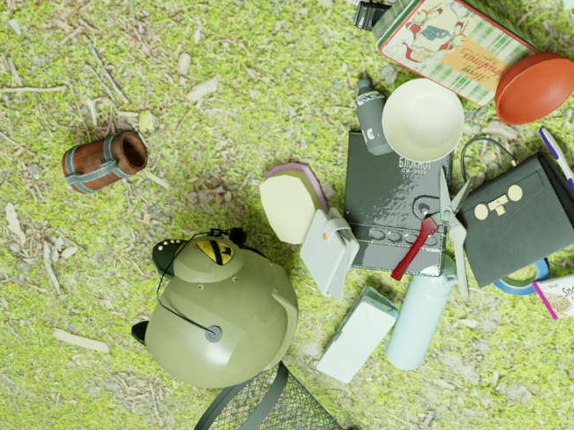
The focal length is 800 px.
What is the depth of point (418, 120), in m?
1.094
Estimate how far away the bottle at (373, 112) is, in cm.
115.4
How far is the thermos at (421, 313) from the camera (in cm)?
128.6
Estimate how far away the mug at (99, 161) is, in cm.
127.9
